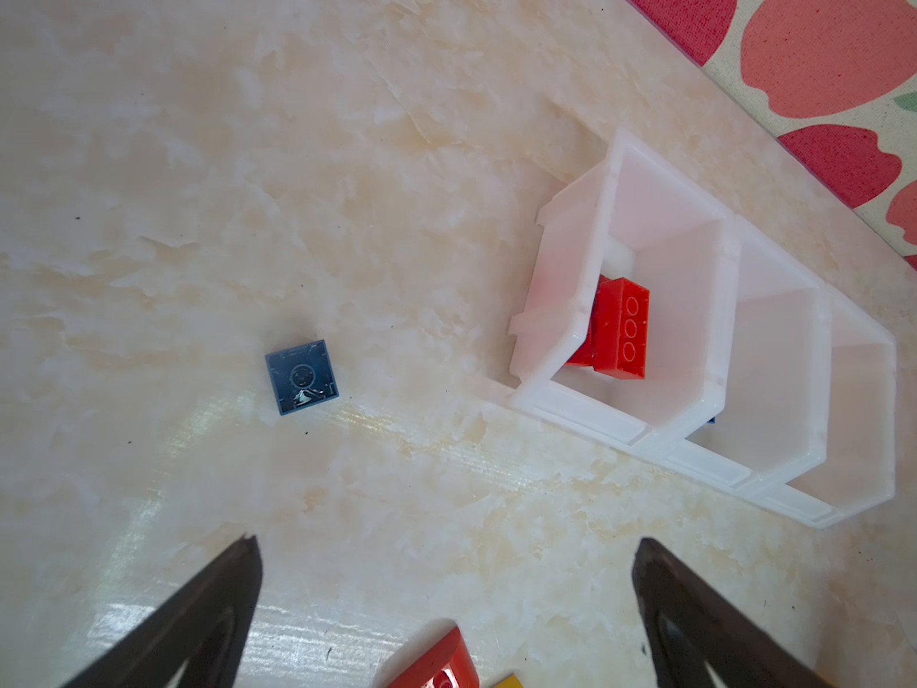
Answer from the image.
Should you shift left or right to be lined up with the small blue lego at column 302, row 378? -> Left.
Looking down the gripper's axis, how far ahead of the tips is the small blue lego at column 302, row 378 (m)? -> 0.123 m.
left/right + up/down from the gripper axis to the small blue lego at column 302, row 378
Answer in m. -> Left by 0.078 m / down by 0.028 m.
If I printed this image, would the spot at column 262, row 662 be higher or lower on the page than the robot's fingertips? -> Lower.
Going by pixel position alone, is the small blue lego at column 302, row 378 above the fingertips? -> Yes.
